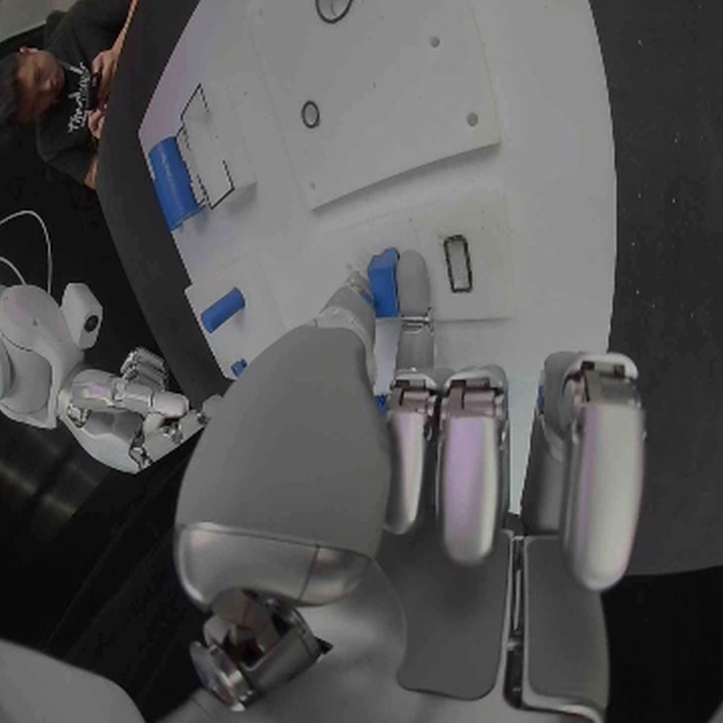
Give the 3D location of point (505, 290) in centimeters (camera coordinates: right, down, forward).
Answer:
(7.2, -2.8, 12.4)

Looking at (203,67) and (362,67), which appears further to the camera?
(203,67)

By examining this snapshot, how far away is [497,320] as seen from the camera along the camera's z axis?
0.139 m

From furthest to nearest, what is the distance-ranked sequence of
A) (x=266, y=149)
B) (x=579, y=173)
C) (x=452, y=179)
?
(x=266, y=149)
(x=452, y=179)
(x=579, y=173)

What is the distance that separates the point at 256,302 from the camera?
0.223m

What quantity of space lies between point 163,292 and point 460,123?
18.53 inches

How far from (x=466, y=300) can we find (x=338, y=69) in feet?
0.390

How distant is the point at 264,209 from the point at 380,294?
11.9cm

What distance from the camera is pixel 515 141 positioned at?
9.4 cm

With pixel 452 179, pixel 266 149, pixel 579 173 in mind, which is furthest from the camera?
pixel 266 149

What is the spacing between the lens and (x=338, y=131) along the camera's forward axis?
0.126 m

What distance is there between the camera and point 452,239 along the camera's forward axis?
0.125 m

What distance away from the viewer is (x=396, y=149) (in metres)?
0.116

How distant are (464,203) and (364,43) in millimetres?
81

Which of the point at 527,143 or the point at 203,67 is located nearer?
the point at 527,143

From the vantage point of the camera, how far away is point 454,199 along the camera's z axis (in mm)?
116

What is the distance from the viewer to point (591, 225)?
0.091 metres

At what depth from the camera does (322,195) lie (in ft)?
0.492

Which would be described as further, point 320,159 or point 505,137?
point 320,159

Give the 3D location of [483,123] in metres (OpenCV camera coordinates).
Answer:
(0.052, -0.080, 0.092)

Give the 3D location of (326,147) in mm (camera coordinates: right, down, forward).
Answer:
(-20, -95, 134)

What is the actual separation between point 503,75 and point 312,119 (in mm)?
101

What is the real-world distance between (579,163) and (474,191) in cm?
5.0
